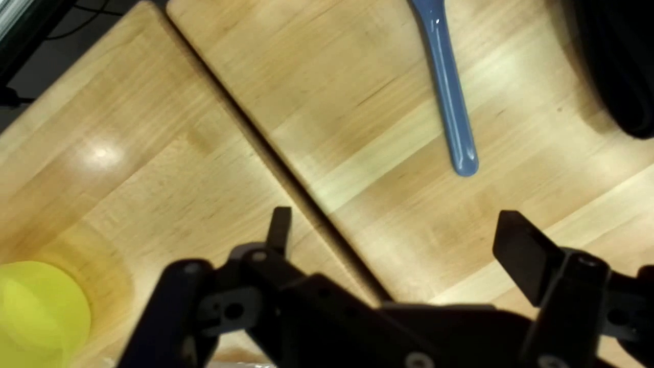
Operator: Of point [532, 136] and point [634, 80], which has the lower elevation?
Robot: point [532, 136]
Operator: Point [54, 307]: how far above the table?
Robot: about 1.4 inches
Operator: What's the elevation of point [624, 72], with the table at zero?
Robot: about 1.1 inches
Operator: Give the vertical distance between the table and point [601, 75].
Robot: about 0.8 inches
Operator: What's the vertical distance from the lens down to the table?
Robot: about 11.3 inches
